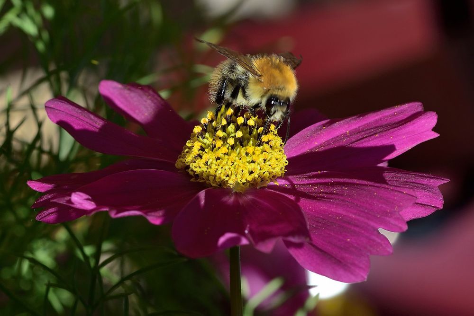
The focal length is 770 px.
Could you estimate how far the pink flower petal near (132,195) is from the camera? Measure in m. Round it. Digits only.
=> 0.11
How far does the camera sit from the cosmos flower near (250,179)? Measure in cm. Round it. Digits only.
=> 12
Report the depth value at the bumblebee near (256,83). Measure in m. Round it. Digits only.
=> 0.13
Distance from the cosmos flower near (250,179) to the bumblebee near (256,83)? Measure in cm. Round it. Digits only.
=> 2
